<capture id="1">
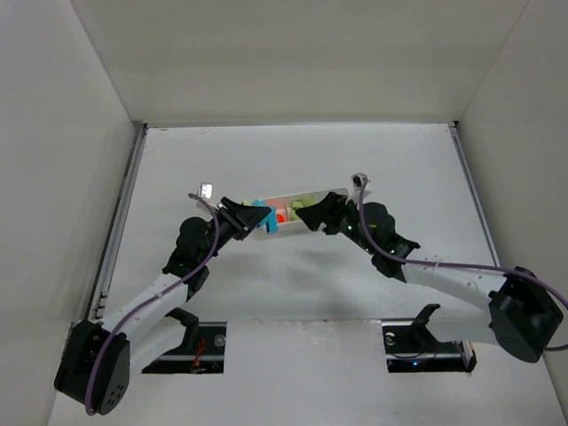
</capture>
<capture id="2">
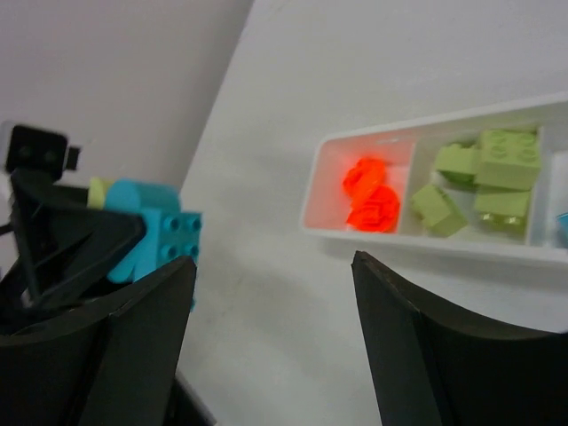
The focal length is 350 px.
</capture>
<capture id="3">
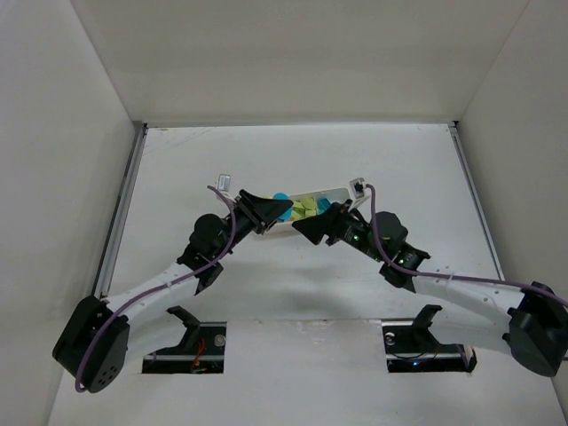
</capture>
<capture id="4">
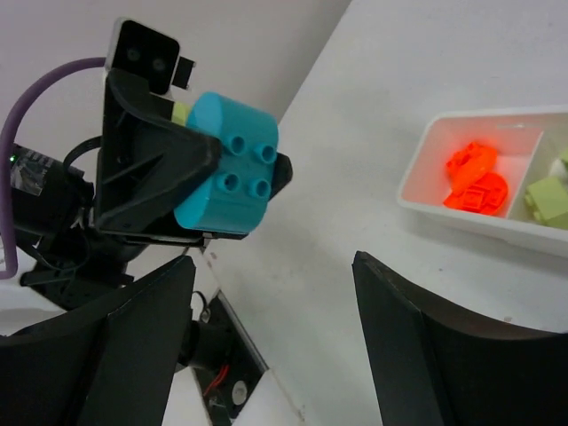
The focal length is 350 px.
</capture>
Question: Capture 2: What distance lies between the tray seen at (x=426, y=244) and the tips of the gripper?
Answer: 12.4 centimeters, roughly.

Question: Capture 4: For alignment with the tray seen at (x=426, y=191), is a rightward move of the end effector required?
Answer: yes

